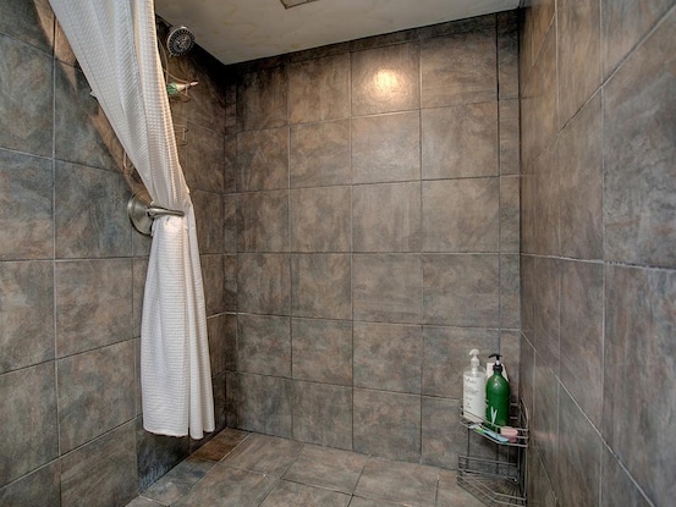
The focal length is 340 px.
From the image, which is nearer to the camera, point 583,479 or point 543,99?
point 583,479

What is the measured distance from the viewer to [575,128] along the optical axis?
30.9 inches

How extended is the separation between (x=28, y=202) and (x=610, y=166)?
1.45 metres

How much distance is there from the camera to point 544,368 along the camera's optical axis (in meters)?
1.06

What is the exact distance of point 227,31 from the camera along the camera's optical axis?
157cm

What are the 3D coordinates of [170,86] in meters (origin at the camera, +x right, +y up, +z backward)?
(-0.68, 0.68, -1.37)

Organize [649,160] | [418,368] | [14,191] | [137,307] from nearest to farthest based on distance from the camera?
[649,160], [14,191], [137,307], [418,368]

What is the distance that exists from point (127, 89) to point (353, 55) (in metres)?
1.07

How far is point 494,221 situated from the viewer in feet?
4.94

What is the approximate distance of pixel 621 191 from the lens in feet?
1.88

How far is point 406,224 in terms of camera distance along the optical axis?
1.60 m

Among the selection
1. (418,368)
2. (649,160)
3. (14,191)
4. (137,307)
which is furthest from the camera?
(418,368)

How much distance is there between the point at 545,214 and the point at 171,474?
1808 millimetres

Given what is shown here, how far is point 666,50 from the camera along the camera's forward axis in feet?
1.47

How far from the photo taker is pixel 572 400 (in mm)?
792

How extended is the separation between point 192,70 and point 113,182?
0.77 metres

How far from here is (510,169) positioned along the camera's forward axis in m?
1.49

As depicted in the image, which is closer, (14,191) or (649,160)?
(649,160)

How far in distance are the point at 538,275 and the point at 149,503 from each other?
66.3 inches

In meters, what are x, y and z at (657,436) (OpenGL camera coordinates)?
(0.42, -0.24, -0.46)

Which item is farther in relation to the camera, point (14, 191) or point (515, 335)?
point (515, 335)

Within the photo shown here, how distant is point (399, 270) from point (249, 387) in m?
1.04

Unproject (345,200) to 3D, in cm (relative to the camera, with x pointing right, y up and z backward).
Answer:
(3, 26, -168)
